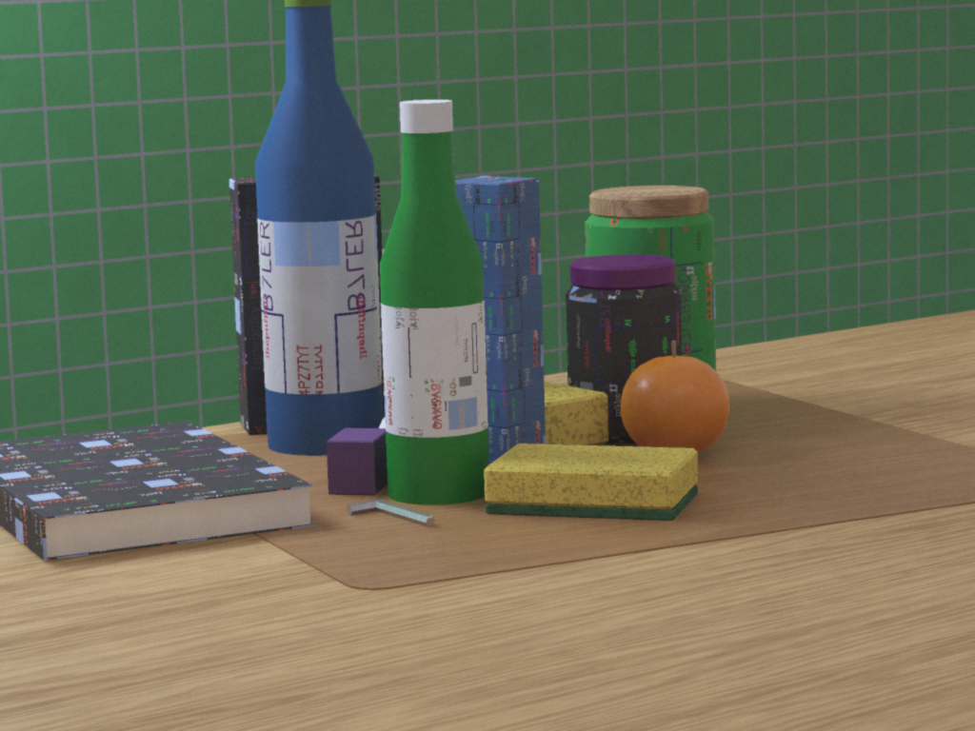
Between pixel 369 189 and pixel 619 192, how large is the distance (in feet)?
0.616

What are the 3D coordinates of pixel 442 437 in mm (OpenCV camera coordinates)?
(-26, 41, 1453)

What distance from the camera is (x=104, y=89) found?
2.048m

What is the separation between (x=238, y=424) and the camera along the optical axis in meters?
1.730

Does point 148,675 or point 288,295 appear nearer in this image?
point 148,675

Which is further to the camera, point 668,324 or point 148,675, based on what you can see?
point 668,324

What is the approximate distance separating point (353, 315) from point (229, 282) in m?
0.551

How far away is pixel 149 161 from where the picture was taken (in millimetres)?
2079

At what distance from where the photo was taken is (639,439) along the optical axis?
5.122ft

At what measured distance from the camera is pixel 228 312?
2.140 metres

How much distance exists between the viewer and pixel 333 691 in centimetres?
110.2

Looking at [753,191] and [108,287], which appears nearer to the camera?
[108,287]

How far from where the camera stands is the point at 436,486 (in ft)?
4.781

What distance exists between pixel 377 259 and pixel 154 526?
317 mm

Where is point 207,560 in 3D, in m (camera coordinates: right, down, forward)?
(-0.150, 0.104, 1.348)

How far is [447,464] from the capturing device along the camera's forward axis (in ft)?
4.776

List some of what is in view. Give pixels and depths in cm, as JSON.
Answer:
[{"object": "jar", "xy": [619, 324], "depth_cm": 160.2}, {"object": "sponge", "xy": [591, 482], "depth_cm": 141.0}]

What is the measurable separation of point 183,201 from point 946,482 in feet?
2.752
